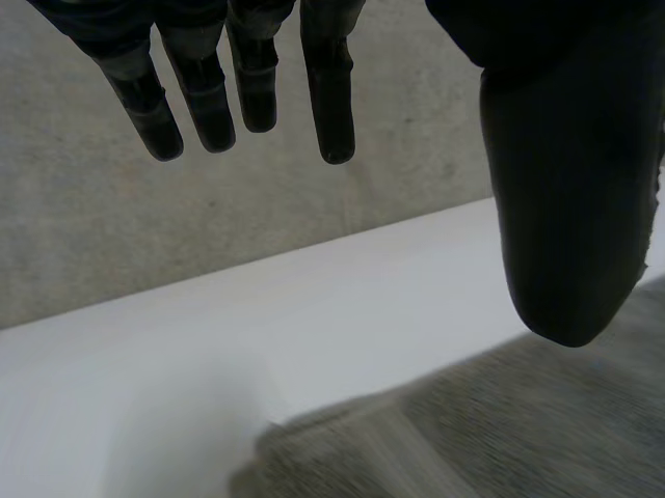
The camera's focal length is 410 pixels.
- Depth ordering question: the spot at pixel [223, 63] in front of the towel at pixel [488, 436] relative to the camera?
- No
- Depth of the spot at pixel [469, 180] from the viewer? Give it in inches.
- From the lens, the spot at pixel [469, 180] is about 30.0in away.
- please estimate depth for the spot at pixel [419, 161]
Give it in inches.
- The spot at pixel [419, 161] lies at roughly 28.0in from the camera.
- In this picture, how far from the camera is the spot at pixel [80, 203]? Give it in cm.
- From the viewpoint of this photo, the spot at pixel [80, 203] is 52.6cm away.
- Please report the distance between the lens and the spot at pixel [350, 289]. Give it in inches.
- In camera coordinates, the spot at pixel [350, 289] has a depth of 18.9in.
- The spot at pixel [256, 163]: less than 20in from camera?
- No
